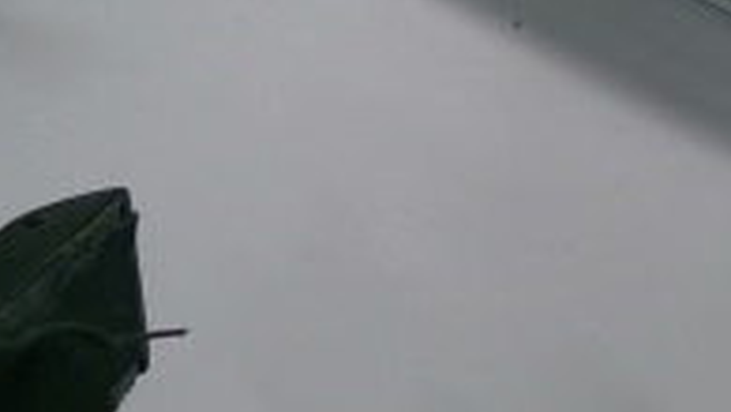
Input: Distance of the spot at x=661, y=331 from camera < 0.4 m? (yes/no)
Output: Yes.
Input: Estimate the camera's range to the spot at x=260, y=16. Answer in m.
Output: Around 0.256 m.
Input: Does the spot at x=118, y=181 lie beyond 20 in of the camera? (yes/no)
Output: No.
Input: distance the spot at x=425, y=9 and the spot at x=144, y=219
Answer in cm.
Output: Around 10.2 cm.
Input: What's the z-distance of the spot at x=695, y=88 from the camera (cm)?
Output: Around 21.5 cm.
